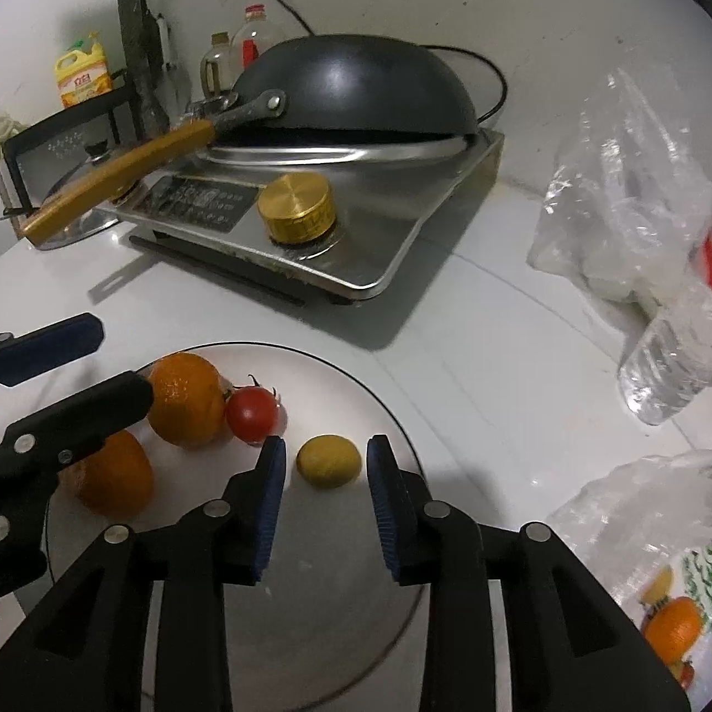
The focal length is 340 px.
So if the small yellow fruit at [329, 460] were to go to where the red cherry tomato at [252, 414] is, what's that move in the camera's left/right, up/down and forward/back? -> 35 mm to the left, 17 mm up, 13 mm forward.
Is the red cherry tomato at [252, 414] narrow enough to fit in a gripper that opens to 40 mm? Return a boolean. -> True
